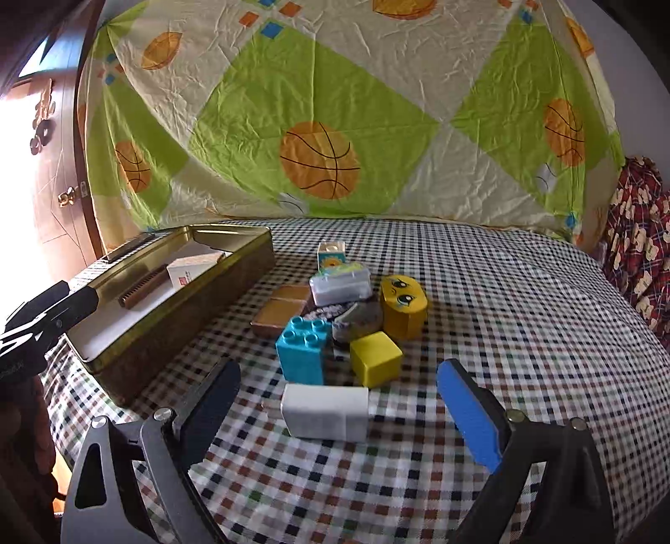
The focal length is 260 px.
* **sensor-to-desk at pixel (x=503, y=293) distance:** 27.3 cm
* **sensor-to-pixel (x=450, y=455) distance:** 12.3 cm
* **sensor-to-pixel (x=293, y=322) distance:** 18.3 cm
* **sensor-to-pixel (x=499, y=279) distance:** 30.3 cm
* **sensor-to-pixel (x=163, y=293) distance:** 28.7 cm
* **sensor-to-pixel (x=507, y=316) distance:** 23.5 cm
